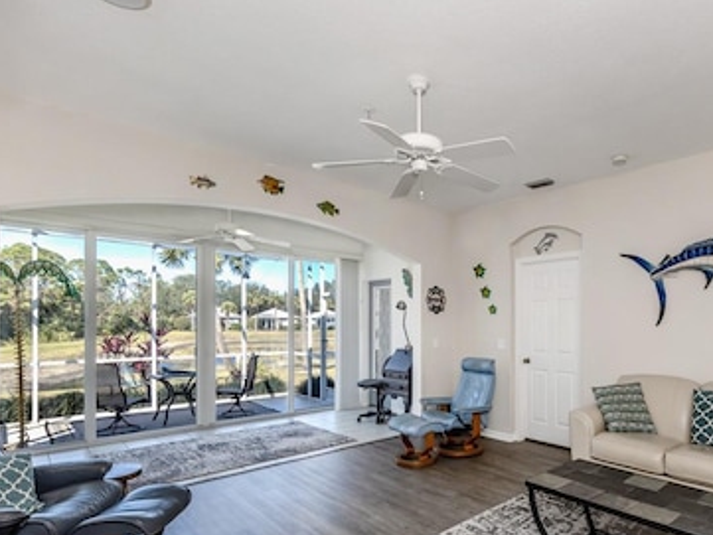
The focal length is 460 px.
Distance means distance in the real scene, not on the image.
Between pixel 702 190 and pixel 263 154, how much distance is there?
13.1 feet

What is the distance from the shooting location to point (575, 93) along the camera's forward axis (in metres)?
2.99

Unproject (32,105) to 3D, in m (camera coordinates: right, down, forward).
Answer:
(-2.16, -1.07, 3.99)

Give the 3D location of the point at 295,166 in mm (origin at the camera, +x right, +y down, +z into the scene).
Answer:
(-503, -934, 4912)

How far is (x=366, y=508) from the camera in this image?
3437 mm

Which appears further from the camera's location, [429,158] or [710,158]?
[710,158]

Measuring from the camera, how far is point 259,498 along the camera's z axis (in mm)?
3808

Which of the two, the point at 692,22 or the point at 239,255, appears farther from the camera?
the point at 239,255

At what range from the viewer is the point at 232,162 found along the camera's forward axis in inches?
184

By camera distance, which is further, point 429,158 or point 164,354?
point 164,354

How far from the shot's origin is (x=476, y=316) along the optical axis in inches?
231

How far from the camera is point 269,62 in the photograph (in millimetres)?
3054

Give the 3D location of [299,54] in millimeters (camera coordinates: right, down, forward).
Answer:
(-258, -1174, 2926)

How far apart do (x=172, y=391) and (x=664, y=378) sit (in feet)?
20.0

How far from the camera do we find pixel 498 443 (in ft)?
16.7

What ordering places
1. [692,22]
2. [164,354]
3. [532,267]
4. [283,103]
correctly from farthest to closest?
[164,354] > [532,267] > [283,103] > [692,22]

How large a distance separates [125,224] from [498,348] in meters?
4.84

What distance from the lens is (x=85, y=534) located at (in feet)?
8.30

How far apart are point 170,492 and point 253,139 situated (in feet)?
9.14

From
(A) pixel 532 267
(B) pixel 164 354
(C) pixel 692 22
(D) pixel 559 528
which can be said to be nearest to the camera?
(C) pixel 692 22

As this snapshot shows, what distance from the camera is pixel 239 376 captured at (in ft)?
23.4

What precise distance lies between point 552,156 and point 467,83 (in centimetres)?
153

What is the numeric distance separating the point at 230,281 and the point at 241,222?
0.85 meters
